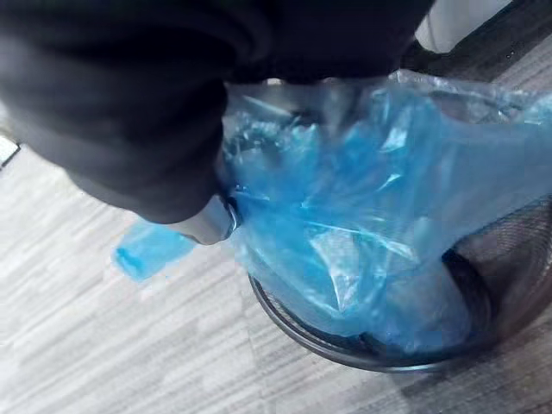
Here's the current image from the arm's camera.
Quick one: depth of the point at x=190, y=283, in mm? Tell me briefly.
Measured from the camera, the point at x=190, y=283 is 770 mm away.
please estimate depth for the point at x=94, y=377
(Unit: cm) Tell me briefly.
From where the picture was taken, the point at x=94, y=377 is about 77.2 cm away.
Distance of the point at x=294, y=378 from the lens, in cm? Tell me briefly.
From the lens, the point at x=294, y=378 is about 52.6 cm away.
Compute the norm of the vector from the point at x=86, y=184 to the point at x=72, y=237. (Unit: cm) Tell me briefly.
The 3D distance between the point at x=86, y=184 and the point at x=72, y=237 comes to 145.8 cm.
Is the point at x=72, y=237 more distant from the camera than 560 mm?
yes
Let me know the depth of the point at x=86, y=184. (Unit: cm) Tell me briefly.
The depth of the point at x=86, y=184 is 7.2 cm.
